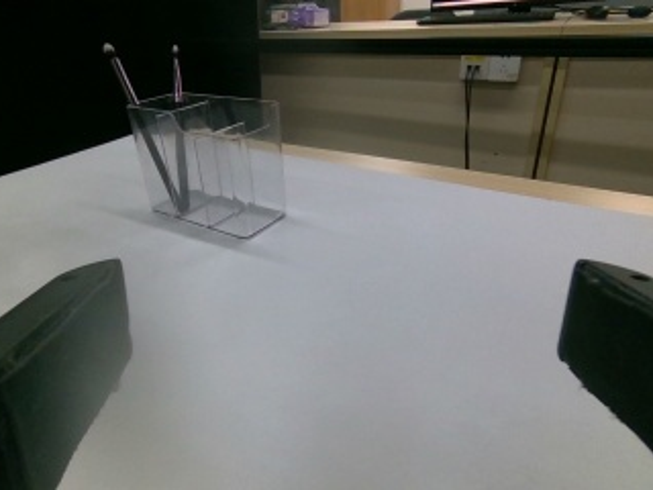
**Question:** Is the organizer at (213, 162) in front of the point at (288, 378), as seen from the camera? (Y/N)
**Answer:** N

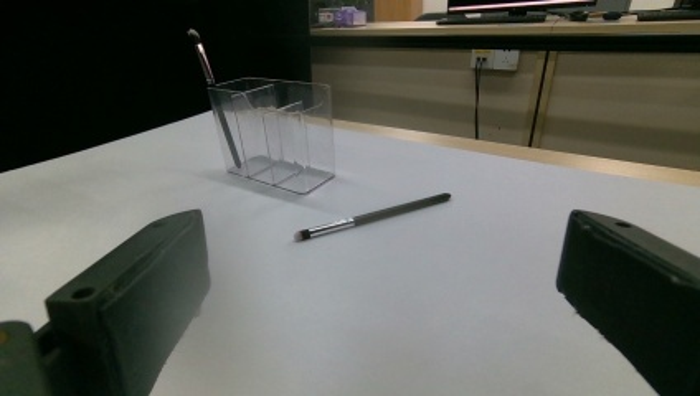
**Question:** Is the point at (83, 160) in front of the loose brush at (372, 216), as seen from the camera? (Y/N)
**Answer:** N

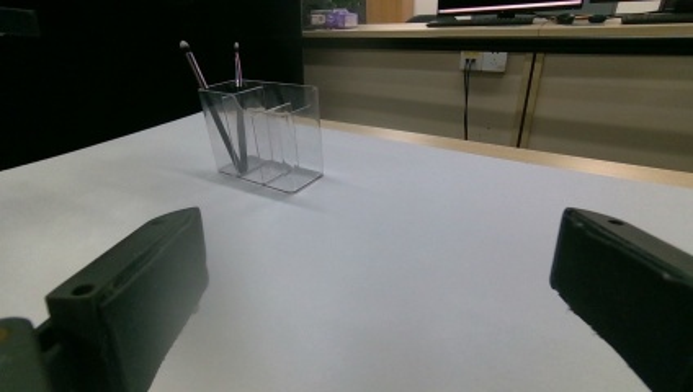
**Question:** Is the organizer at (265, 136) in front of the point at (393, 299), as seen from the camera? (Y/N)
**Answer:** N

